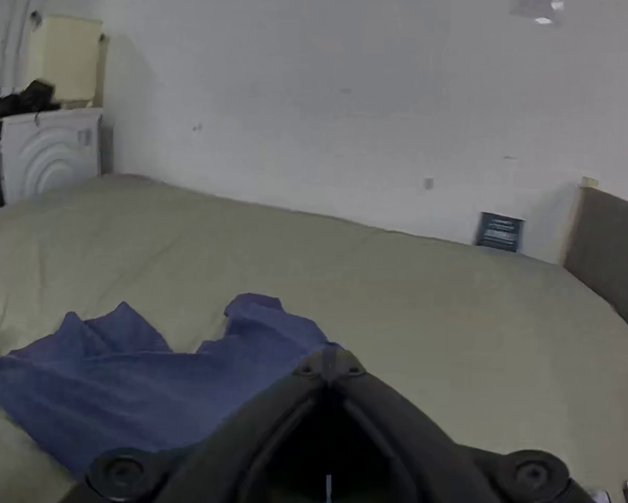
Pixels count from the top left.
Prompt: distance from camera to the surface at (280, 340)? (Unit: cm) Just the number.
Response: 42.0

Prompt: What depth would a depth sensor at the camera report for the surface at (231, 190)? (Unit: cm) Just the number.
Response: 120.3

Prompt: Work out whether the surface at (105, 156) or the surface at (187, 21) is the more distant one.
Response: surface at (105, 156)

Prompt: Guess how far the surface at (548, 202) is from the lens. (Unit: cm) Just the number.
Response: 87.4

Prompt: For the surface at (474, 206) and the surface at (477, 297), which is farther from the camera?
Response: surface at (474, 206)

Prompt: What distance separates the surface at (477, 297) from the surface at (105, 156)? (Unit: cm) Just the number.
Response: 183.5

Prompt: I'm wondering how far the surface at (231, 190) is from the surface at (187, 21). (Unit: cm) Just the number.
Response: 81.1

